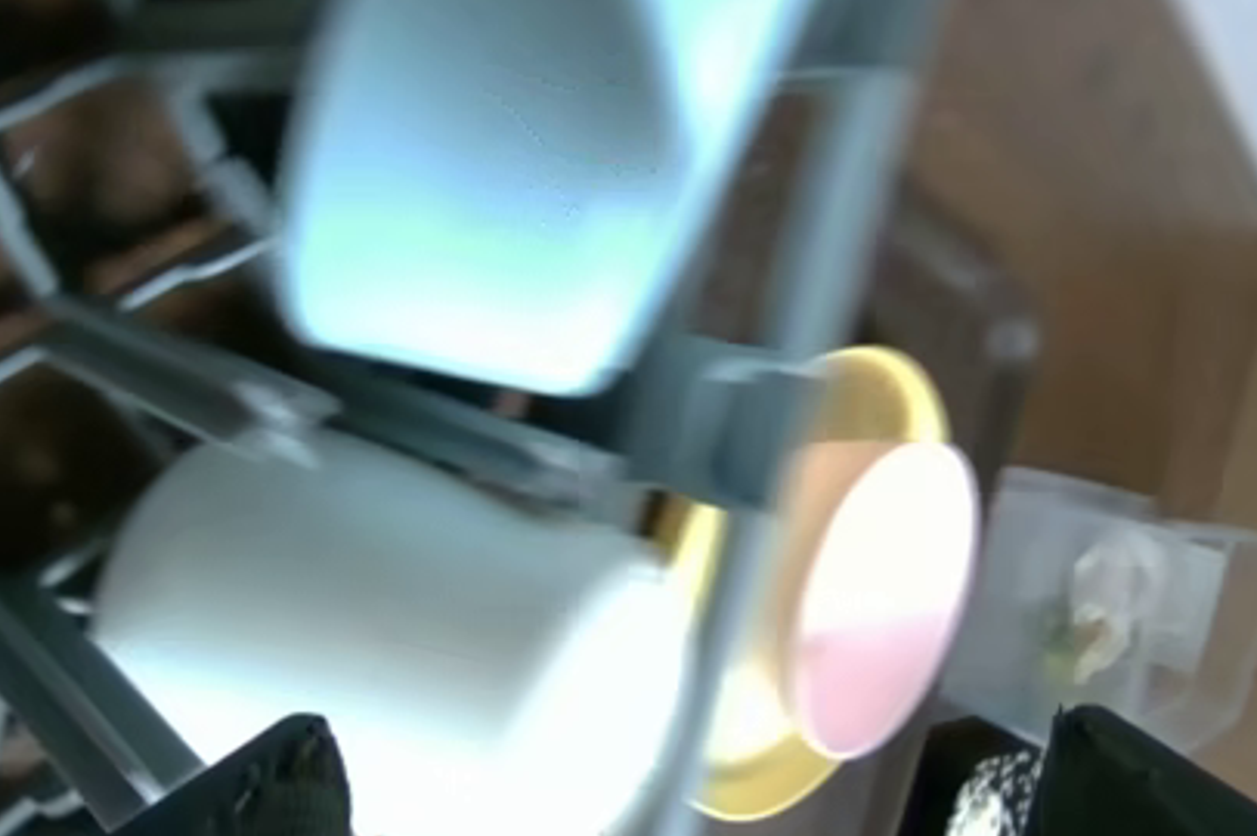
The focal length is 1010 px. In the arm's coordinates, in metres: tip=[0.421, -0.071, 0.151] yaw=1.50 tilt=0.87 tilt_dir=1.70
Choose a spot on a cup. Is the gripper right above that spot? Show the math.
Cup: at (345, 589)
Where the gripper would land: (73, 419)
Error right in the image ≈ 0.015 m
Error up in the image ≈ -0.019 m
Image right, in the arm's axes = (cos(yaw), sin(yaw)) = (cos(1.50), sin(1.50)) = (0.071, 0.997)
Image up, in the arm's axes = (-sin(yaw), cos(yaw)) = (-0.997, 0.071)
Move = error right × image right + error up × image up = 0.015 × (0.071, 0.997) + (-0.019) × (-0.997, 0.071) = (0.020, 0.014) m
Target = tip + move = (0.421, -0.071) + (0.020, 0.014) = (0.441, -0.057) m
Distance to move = √(0.020² + 0.014²) = 0.024 m
Lined up (within 0.02 m)? 0.024 ≥ 0.02, so no
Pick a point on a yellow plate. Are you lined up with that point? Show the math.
Yellow plate: at (880, 400)
Where the gripper would land: (73, 419)
Error right in the image ≈ 0.286 m
Error up in the image ≈ -0.059 m
Image right, in the arm's axes = (cos(yaw), sin(yaw)) = (cos(1.50), sin(1.50)) = (0.071, 0.997)
Image up, in the arm's axes = (-sin(yaw), cos(yaw)) = (-0.997, 0.071)
Move = error right × image right + error up × image up = 0.286 × (0.071, 0.997) + (-0.059) × (-0.997, 0.071) = (0.079, 0.281) m
Target = tip + move = (0.421, -0.071) + (0.079, 0.281) = (0.500, 0.210) m
Distance to move = √(0.079² + 0.281²) = 0.292 m
Lined up (within 0.02 m)? 0.292 ≥ 0.02, so no
